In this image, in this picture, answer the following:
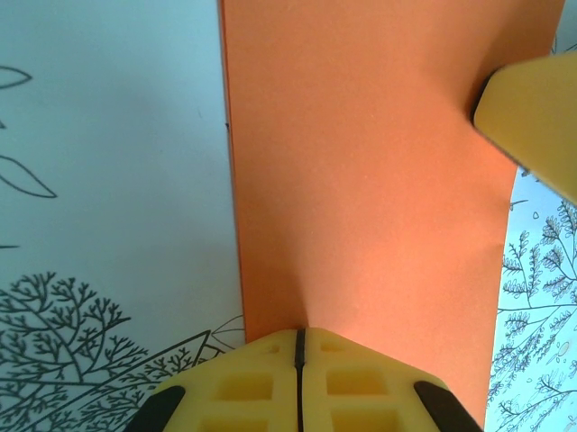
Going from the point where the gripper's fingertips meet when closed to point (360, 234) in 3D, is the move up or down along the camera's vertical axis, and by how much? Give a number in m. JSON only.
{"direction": "up", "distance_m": 0.030}

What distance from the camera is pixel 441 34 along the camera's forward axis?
84mm

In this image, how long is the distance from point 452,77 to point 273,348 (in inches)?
3.15

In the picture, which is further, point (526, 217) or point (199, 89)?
point (526, 217)

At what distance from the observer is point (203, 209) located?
7.0 cm

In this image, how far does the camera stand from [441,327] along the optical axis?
4.77 inches

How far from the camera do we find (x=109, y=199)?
0.062 meters

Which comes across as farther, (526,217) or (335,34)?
(526,217)

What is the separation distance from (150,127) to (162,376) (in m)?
0.054

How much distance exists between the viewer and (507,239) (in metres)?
0.125

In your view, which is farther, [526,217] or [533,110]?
[526,217]

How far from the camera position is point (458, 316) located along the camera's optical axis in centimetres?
12.4

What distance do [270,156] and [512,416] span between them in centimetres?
19.6

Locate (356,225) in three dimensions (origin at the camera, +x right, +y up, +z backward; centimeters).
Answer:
(1.6, -0.2, -8.9)

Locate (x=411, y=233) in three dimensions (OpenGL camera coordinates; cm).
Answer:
(3.4, -0.5, -10.0)

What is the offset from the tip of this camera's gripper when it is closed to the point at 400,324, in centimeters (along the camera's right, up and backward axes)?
(3.3, 0.0, -1.7)

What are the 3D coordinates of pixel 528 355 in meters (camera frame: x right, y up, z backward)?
(0.113, -0.066, -0.165)

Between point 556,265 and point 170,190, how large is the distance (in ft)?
0.533

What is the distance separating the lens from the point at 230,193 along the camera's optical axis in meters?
0.072

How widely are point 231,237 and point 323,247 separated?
0.024 meters

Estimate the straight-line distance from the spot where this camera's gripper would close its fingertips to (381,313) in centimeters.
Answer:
2.8

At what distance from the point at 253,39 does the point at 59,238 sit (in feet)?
0.163

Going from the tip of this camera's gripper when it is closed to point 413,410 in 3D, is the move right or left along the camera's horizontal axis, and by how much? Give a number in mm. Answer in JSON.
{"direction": "right", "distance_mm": 18}

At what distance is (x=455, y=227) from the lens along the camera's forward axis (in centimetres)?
10.8

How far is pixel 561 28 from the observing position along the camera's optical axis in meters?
0.103
